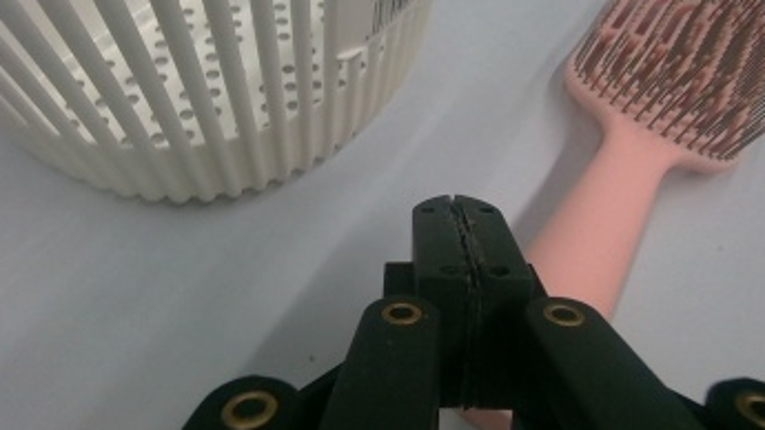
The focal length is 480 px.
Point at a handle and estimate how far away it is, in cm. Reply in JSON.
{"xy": [582, 251], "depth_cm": 11.3}
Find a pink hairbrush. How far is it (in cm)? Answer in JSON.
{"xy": [679, 63], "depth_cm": 18.1}
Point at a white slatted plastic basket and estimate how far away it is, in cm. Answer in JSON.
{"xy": [140, 49], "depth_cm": 8.9}
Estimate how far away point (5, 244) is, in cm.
12.9
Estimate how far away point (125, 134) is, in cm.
11.3
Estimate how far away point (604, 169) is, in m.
0.148
